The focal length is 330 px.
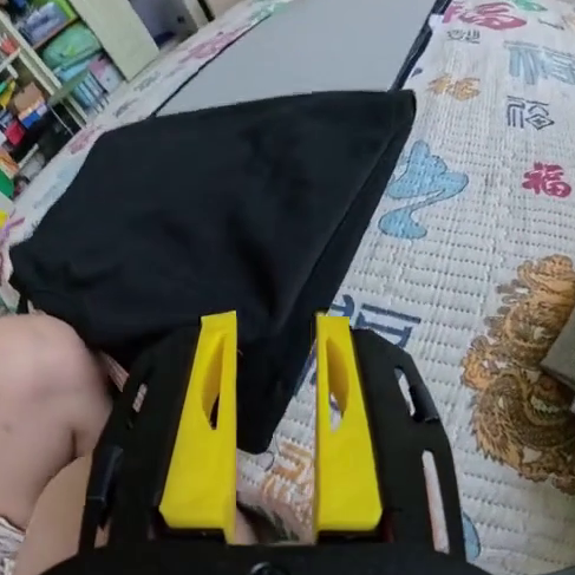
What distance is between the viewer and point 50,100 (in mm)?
1762

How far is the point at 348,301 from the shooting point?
26.9 centimetres

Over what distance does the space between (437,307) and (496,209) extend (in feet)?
0.388

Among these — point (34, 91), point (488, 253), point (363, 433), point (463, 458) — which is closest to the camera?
point (363, 433)

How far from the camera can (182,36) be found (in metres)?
2.456

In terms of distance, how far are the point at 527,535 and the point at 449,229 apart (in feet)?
0.800

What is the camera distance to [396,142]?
1.079ft

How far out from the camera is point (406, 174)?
32.1cm

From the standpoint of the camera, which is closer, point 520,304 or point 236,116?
point 520,304

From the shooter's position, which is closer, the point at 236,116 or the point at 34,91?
the point at 236,116

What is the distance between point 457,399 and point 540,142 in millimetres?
297

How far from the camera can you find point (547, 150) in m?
0.279

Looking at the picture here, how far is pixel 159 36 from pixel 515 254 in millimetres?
3464

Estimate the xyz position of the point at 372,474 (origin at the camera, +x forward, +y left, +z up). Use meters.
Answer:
(0.063, -0.019, -0.039)

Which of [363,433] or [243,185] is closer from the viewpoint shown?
[363,433]

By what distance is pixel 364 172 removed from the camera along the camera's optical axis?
308 millimetres

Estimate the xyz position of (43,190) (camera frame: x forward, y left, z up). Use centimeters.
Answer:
(70.7, 62.2, 26.6)

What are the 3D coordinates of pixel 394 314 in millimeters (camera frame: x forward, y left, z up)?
(252, -84, -20)

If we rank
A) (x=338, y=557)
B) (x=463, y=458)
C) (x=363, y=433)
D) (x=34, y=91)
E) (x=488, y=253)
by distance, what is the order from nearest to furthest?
(x=338, y=557), (x=363, y=433), (x=463, y=458), (x=488, y=253), (x=34, y=91)

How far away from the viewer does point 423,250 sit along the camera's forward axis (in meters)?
0.269

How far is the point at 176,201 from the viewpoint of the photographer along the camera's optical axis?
1.241 ft

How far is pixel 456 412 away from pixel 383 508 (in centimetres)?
17.6

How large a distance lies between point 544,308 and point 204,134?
1.483 feet
